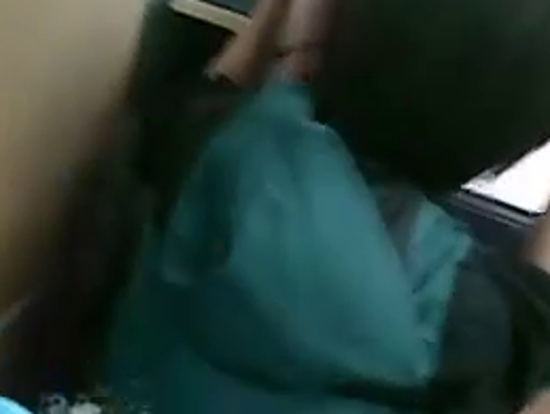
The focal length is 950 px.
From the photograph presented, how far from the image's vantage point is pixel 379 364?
0.864 meters

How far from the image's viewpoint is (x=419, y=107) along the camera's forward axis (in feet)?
2.770

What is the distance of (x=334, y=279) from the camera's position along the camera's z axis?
84.9cm

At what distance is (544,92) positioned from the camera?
32.83 inches

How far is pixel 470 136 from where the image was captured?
2.807 feet

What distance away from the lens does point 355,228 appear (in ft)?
2.799

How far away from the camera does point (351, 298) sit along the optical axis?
0.851m
